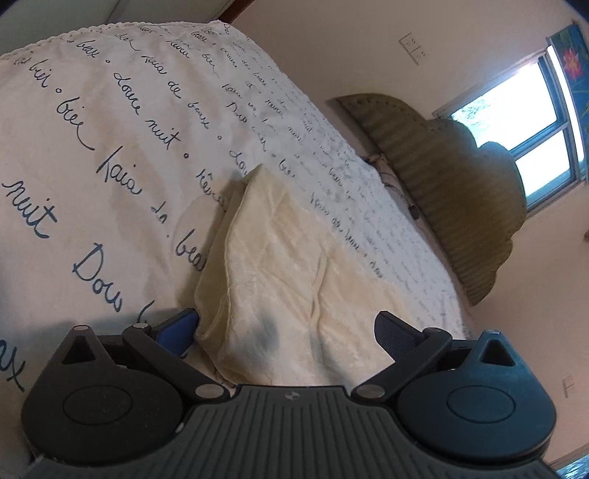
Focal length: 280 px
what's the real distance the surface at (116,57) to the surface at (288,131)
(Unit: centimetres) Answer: 30.1 centimetres
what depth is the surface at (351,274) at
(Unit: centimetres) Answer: 31.0 centimetres
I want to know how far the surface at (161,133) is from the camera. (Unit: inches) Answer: 8.0 inches
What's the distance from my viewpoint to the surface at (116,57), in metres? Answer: 0.177 metres
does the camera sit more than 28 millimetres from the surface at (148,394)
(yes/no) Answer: Yes
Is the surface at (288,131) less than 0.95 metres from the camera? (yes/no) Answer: Yes
